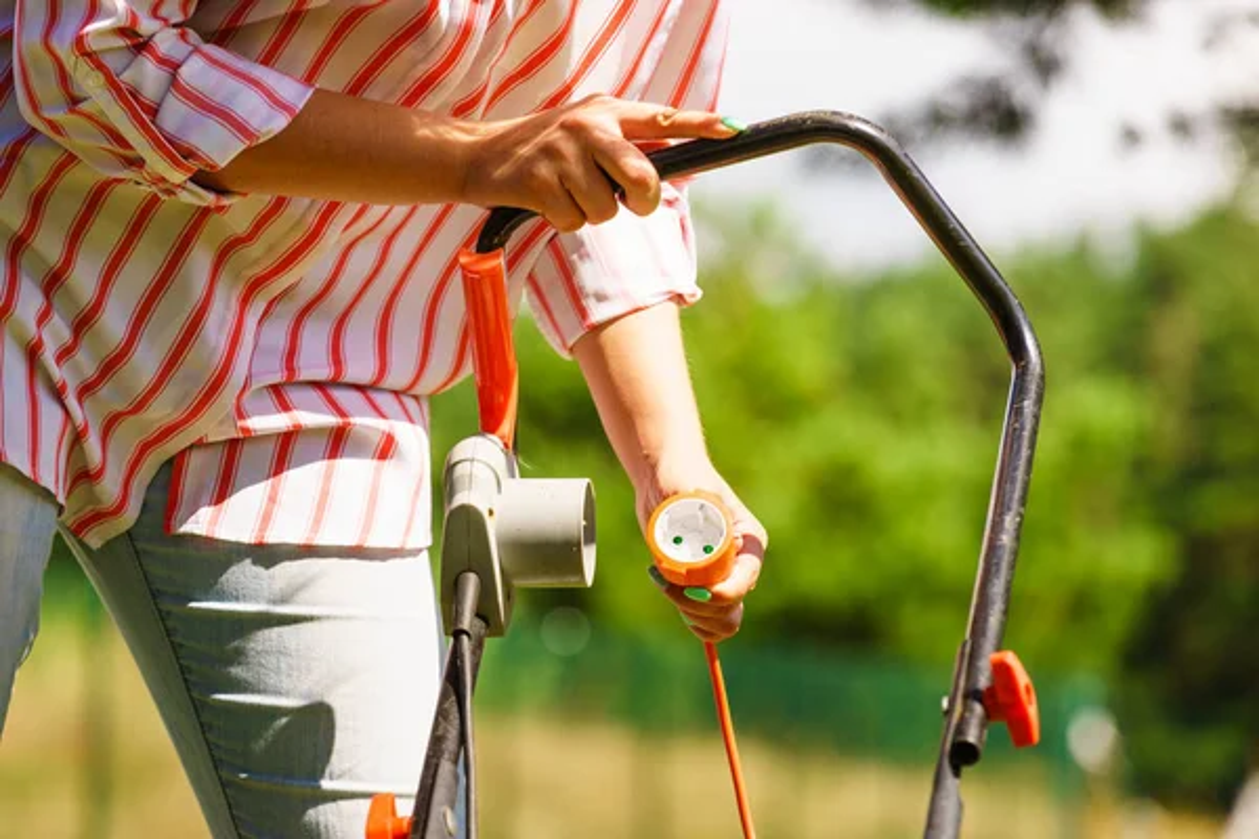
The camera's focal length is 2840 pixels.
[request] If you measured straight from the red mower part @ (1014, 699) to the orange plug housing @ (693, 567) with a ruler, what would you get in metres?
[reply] Around 0.29 meters
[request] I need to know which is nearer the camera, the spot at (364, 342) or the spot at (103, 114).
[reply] The spot at (103, 114)
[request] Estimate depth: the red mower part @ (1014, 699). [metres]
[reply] Around 1.64 meters
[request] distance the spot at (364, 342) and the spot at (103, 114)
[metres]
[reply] Around 0.32 meters
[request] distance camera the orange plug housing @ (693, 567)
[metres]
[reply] Around 1.87 meters
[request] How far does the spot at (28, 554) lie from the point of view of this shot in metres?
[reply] Around 1.81 meters
